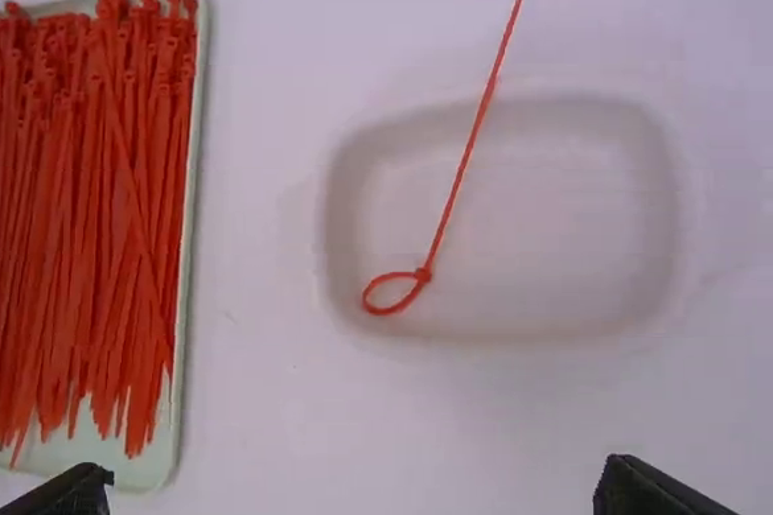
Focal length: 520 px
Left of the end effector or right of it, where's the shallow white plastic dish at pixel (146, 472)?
left
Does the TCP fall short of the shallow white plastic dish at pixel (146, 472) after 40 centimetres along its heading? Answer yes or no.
no
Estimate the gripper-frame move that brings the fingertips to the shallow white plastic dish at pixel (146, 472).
14.8 centimetres to the left, 19.9 centimetres down and 20.6 centimetres forward
